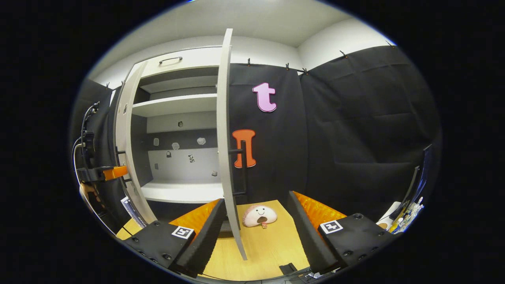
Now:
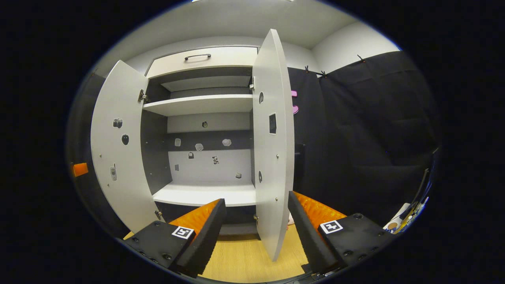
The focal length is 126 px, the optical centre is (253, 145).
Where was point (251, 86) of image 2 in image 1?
[216, 86]
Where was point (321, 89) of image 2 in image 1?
[302, 86]
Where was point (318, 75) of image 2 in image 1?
[299, 72]
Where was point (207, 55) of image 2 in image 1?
[179, 58]
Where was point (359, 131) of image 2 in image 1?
[340, 127]
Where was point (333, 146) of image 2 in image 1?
[314, 143]
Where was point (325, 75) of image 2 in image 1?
[306, 72]
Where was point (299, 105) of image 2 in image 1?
[277, 102]
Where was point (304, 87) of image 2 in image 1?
[283, 85]
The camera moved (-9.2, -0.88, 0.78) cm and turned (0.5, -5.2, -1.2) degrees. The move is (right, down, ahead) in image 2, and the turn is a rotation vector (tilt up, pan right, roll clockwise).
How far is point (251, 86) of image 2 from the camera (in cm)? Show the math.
In image 1: (216, 86)
Lens distortion: too large to triangulate
Depth by eye: about 44.9 cm
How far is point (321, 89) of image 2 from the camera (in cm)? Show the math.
In image 1: (302, 86)
Lens distortion: too large to triangulate
Depth by eye: about 109.0 cm
